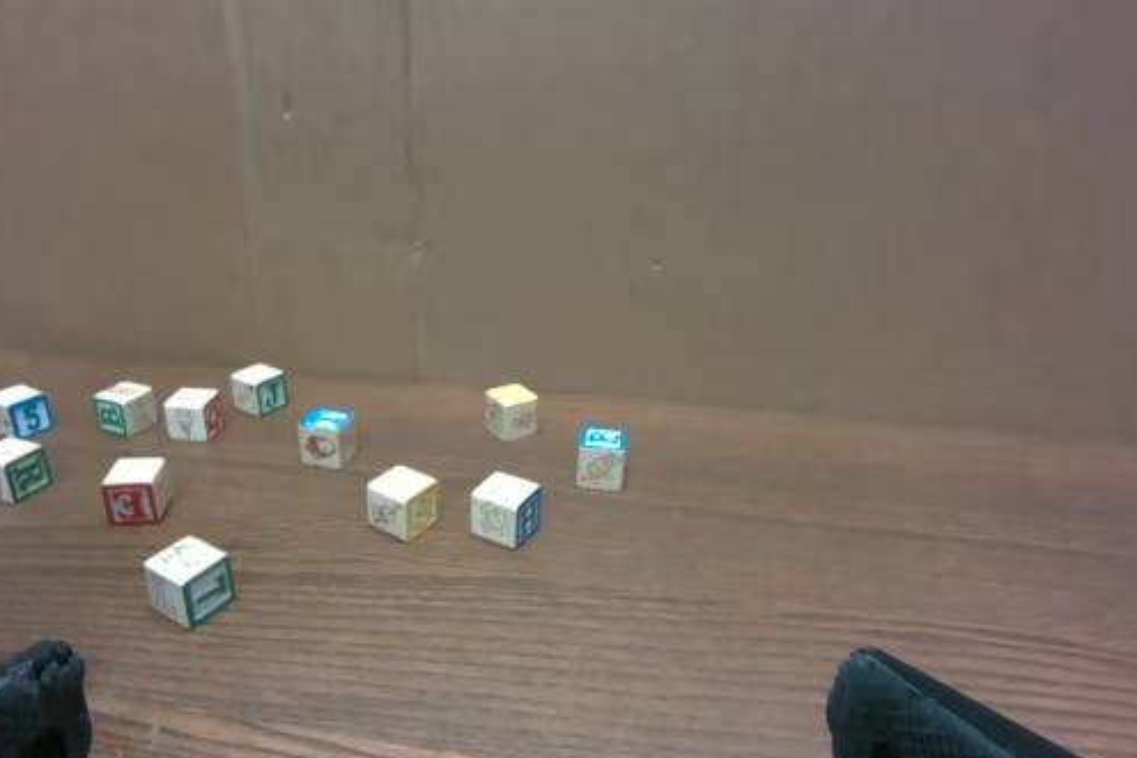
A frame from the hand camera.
From this photo, how wide is the pale hammer-printed wooden cube at <189, 570> (meters)?
About 0.042m.
Compare the hammer-print cube at <138, 490> with the pale hammer-printed wooden cube at <189, 570>: which one is closer to the camera?
The pale hammer-printed wooden cube.
